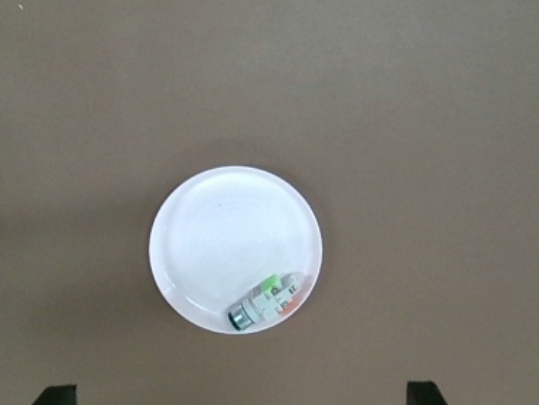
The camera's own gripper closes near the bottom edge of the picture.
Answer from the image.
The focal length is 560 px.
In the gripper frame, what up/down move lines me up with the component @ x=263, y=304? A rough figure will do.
Down: 11 cm.

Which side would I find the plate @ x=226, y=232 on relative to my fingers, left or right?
Left.

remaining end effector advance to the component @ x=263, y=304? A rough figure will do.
About 42 cm.

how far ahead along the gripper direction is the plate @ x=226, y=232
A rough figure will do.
About 45 cm.

